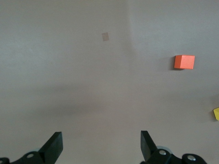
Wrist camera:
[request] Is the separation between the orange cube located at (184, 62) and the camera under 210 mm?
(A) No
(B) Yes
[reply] A
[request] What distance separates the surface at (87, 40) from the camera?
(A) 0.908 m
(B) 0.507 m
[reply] B
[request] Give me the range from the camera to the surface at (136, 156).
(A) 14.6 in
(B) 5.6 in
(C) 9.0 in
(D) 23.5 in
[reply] D
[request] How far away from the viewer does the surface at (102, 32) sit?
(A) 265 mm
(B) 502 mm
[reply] B
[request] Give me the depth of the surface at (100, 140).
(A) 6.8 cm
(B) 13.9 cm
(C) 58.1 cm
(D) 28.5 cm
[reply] C
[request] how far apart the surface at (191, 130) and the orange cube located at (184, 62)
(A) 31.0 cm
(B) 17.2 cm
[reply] A
